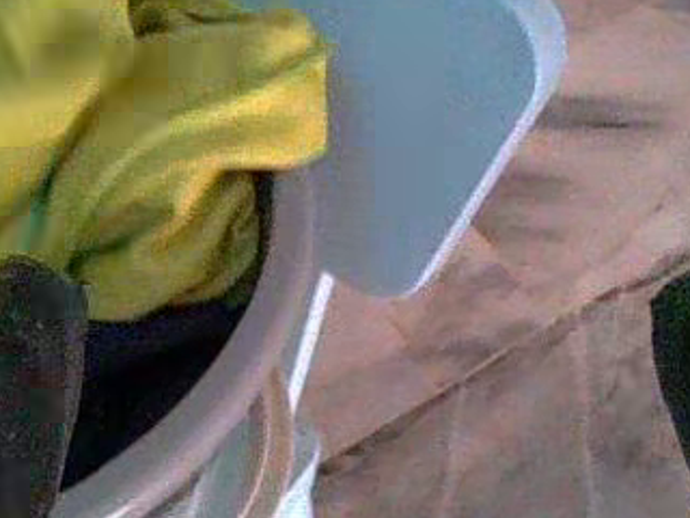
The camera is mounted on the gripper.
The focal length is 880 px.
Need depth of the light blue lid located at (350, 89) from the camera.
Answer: 0.384 metres
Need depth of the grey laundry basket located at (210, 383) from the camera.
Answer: 0.256 metres
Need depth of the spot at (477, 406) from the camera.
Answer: 0.926 metres
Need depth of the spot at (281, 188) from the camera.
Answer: 0.310 metres
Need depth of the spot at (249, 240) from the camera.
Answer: 0.312 metres
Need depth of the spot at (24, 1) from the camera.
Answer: 0.282 metres
